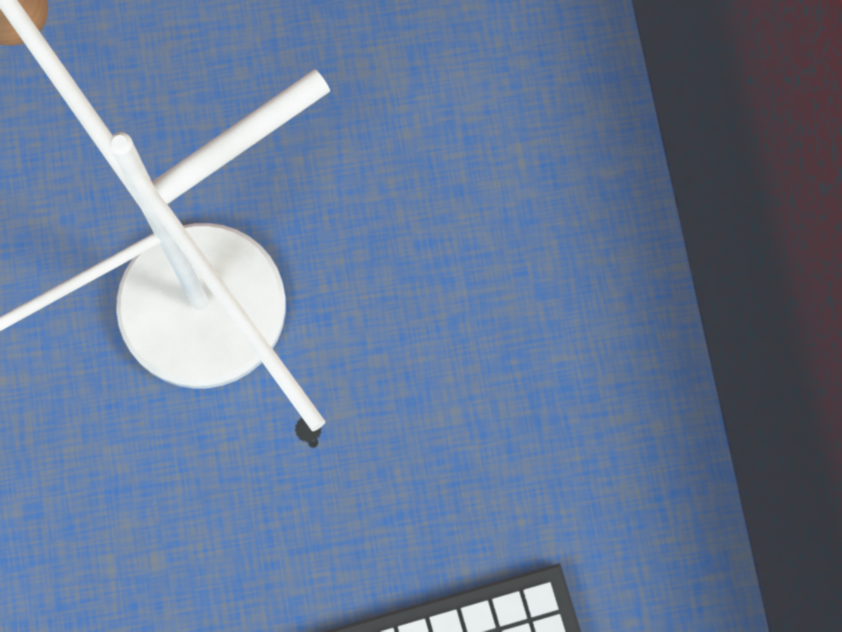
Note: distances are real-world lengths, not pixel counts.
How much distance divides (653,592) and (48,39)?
51.5 centimetres

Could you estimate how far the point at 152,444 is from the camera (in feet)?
3.318

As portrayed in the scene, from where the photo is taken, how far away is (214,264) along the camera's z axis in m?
1.024

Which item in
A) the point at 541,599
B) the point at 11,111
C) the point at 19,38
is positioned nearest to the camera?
the point at 19,38

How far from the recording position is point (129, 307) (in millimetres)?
1018

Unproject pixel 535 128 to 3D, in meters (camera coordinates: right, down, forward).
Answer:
(0.073, -0.119, 1.061)

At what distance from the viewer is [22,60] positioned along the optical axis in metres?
1.072

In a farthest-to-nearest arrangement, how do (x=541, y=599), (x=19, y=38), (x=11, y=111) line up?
(x=11, y=111), (x=541, y=599), (x=19, y=38)

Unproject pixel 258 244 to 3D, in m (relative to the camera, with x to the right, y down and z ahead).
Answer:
(-0.100, -0.044, 1.030)

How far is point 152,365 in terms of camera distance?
1.009m

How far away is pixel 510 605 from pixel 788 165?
34.3 cm

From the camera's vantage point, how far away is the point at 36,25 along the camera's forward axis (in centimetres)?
87.2

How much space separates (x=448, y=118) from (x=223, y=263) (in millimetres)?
171

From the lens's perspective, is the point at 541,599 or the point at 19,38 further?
the point at 541,599

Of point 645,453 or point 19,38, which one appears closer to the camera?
point 19,38

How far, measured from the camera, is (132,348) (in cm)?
101.3

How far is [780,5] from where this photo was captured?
3.429ft

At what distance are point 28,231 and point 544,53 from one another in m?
0.345

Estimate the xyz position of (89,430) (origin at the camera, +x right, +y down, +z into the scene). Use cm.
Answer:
(-20.1, 6.9, 101.3)

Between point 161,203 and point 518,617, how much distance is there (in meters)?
0.346

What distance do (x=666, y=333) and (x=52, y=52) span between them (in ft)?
1.345

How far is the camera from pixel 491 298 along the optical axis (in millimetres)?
1034
